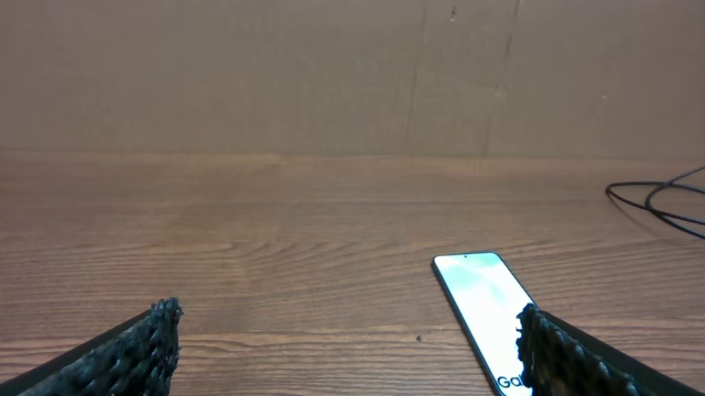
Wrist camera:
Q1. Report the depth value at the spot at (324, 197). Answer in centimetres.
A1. 48.7

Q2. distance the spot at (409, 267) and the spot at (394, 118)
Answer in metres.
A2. 0.309

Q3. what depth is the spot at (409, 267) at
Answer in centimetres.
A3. 36.9

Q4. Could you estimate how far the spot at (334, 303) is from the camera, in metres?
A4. 0.323

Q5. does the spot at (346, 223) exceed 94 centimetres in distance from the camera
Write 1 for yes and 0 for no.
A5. 0

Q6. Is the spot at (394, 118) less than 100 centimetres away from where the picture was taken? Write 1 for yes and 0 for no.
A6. 1

